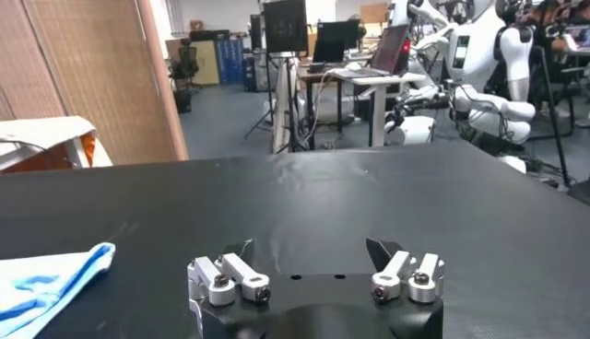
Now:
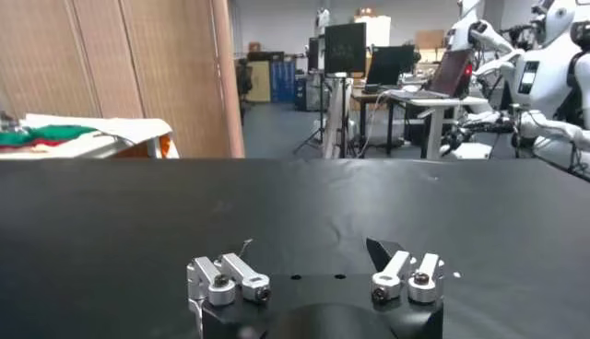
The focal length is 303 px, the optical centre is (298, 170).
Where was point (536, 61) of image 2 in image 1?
[467, 35]
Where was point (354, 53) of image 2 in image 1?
[295, 32]
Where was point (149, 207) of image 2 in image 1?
[33, 241]
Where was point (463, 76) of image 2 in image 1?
[401, 53]
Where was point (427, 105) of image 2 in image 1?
[368, 84]
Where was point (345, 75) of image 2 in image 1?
[289, 55]
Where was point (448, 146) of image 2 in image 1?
[393, 122]
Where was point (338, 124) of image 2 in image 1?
[286, 106]
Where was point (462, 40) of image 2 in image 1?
[401, 14]
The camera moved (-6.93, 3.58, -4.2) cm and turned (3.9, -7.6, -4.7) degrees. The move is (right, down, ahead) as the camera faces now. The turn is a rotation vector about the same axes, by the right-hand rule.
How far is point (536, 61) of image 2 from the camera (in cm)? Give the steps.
Match in image 1: (467, 35)
Lens distortion: small
Corrected for the turn = (467, 35) rotated by (-3.9, 7.6, 4.7) degrees = (529, 65)
Disparity in x = 529 − 536 = -7 px, too small to triangulate
Depth ≈ 153.3 cm
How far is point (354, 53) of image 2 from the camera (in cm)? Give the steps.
Match in image 1: (295, 32)
Lens distortion: small
Corrected for the turn = (295, 32) rotated by (-3.9, 7.6, 4.7) degrees = (345, 57)
Disparity in x = 345 − 354 = -9 px, too small to triangulate
Depth ≈ 216.7 cm
